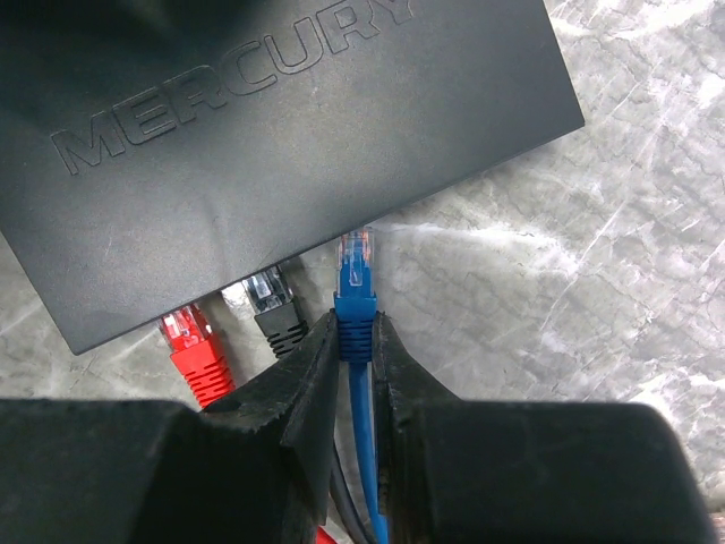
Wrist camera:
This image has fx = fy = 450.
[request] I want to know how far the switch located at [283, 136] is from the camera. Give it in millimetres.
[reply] 119 mm.
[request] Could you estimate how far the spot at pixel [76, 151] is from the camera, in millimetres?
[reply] 117 mm.
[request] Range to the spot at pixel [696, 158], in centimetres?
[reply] 15.1 cm.
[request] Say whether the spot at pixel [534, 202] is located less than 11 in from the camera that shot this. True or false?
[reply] True.
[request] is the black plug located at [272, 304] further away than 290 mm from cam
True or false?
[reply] False.
